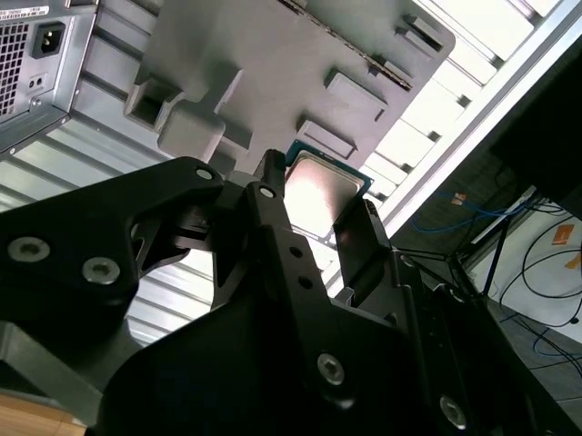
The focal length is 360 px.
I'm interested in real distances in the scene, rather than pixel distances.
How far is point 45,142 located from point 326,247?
0.310 m

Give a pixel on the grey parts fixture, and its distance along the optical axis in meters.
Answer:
[274, 64], 0.304 meters

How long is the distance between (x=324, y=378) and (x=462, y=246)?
1.453m

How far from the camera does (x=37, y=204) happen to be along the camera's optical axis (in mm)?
71

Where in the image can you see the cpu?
(321, 193)

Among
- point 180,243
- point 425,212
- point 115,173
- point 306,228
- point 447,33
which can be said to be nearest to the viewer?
point 180,243

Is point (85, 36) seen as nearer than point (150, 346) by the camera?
No

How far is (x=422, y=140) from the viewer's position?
0.349 m

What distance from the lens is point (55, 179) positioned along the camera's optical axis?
1.210 feet

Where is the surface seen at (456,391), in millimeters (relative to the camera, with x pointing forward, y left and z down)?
(71, -33, 35)

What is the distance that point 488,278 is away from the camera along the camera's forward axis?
115.7 cm

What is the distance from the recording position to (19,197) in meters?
0.380

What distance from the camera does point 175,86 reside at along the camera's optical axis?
314 millimetres

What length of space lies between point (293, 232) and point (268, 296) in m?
0.021

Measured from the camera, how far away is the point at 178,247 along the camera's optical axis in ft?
0.352

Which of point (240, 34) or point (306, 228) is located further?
point (240, 34)

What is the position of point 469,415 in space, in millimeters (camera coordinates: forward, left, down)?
(68, -34, 38)

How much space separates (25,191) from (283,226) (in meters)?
0.394

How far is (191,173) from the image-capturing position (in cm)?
10.6
